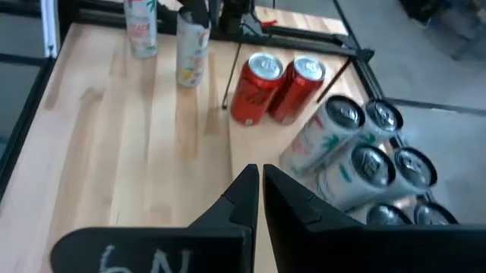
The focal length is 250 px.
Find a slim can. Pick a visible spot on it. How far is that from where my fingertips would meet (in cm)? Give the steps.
Where the fingertips would meet: at (265, 176), depth ≈ 10.9 cm
Slim can: at (357, 178), depth ≈ 26.4 cm
Forward = object depth - fingertip depth = 26.4 - 10.9 = 15.5 cm
Right of the fingertips ≈ 11.4 cm
Down from the fingertips ≈ 2.9 cm
Distance = √(forward² + right² + down²) = √(15.5² + 11.4² + 2.9²) = 19.5 cm
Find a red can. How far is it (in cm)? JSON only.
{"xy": [262, 71], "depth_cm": 35.9}
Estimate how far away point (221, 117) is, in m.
0.506
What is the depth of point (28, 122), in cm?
40.6
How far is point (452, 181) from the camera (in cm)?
172.3
